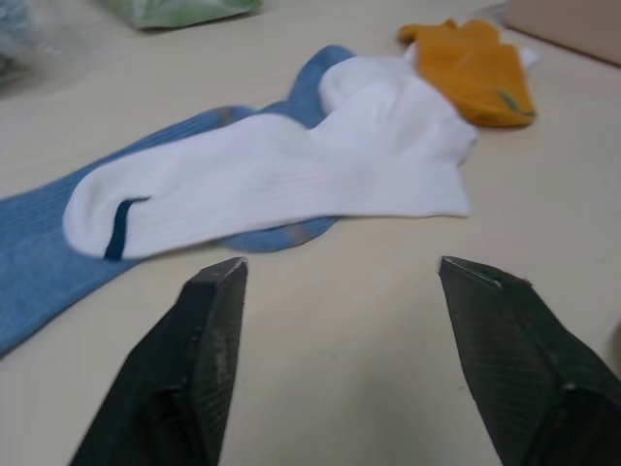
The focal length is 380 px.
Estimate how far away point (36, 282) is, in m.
0.154
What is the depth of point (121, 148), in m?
0.221
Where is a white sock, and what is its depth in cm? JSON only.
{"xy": [282, 175], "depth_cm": 19.3}
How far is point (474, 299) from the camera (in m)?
0.080
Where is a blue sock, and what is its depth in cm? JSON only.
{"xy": [39, 262], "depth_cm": 16.1}
